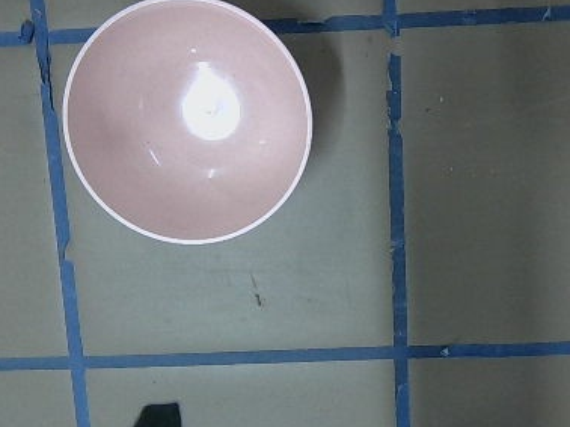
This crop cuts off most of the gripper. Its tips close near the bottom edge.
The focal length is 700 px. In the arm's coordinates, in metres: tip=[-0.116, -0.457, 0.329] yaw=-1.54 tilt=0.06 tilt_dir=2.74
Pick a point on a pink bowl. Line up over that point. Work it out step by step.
Pink bowl: pixel (189, 119)
Going straight down, the gripper lands at: (366, 172)
Error right in the image ≈ -0.121 m
Error up in the image ≈ 0.039 m
Image right, in the arm's axes = (cos(yaw), sin(yaw)) = (cos(-1.54), sin(-1.54)) = (0.031, -1.000)
Image up, in the arm's axes = (-sin(yaw), cos(yaw)) = (1.000, 0.031)
Move = error right × image right + error up × image up = -0.121 × (0.031, -1.000) + 0.039 × (1.000, 0.031) = (0.035, 0.122) m
Target = tip + move = (-0.116, -0.457) + (0.035, 0.122) = (-0.081, -0.335) m
Length of the move = √(0.035² + 0.122²) = 0.127 m
Lined up before the move (within 0.02 m)? 0.127 ≥ 0.02, so no
